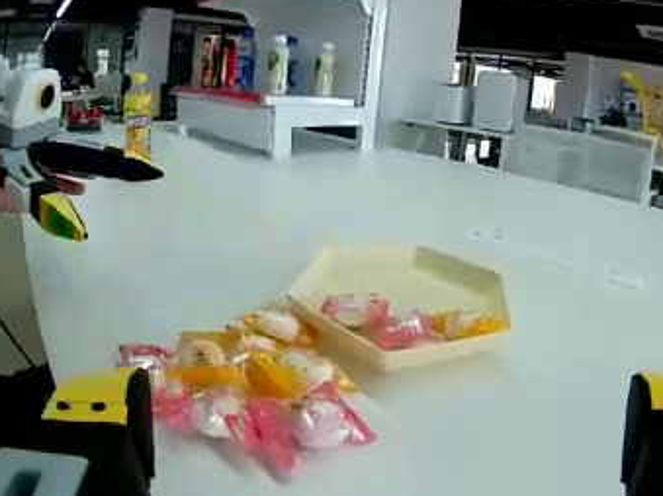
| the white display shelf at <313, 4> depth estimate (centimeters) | 121.0 |
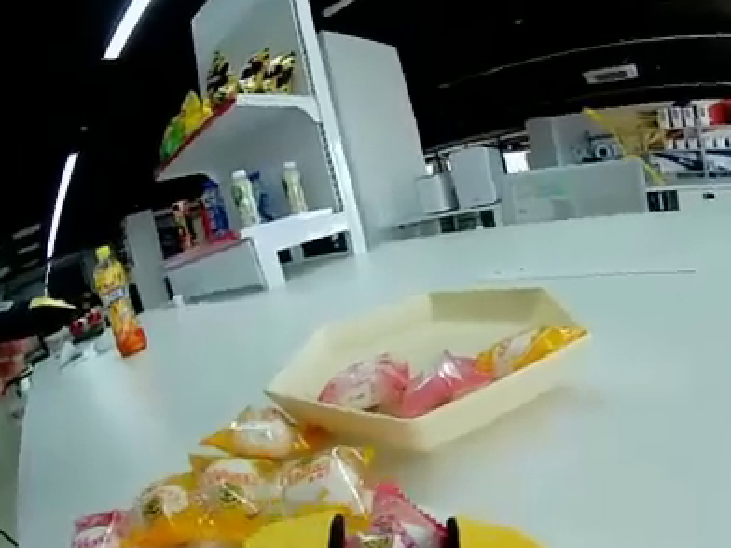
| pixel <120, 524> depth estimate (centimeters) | 14.1 |
